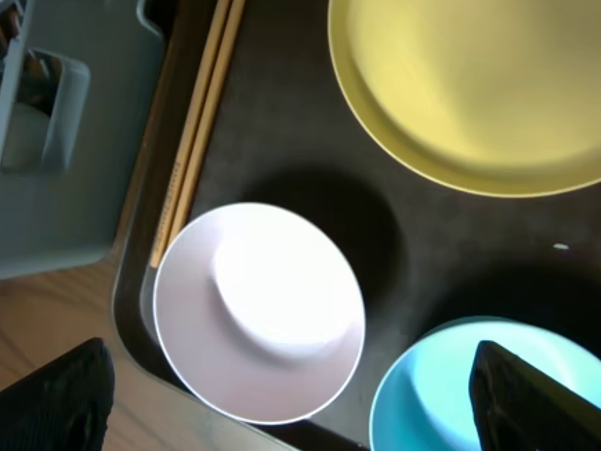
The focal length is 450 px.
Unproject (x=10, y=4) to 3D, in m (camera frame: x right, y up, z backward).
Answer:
(-0.206, 0.156, -0.305)

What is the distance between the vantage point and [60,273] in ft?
1.082

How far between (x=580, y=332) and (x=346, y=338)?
0.123 meters

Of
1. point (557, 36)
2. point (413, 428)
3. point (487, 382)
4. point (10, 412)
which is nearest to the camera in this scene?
point (10, 412)

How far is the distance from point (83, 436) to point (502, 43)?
0.249m

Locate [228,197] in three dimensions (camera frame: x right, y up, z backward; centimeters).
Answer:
(-4.6, 1.8, -28.5)

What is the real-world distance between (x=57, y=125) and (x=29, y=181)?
0.036 metres

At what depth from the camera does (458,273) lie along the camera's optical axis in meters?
0.253

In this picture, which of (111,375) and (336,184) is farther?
(336,184)

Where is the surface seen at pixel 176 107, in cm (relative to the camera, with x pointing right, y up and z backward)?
(-8.0, 7.6, -28.3)

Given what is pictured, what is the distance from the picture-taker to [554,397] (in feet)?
0.231

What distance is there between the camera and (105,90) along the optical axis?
0.832 ft

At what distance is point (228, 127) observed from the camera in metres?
0.279

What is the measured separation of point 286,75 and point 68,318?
0.240 metres

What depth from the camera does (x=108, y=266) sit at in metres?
0.318

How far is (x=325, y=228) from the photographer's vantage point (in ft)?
0.886

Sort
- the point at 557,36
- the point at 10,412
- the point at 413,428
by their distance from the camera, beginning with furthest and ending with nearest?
1. the point at 413,428
2. the point at 557,36
3. the point at 10,412

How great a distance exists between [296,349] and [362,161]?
0.122 meters

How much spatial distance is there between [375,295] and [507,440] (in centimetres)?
18.3

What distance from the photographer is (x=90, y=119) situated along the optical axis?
0.823 ft

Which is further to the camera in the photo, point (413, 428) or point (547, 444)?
point (413, 428)

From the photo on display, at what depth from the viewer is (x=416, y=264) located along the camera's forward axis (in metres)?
0.258

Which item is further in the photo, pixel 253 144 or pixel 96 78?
pixel 253 144
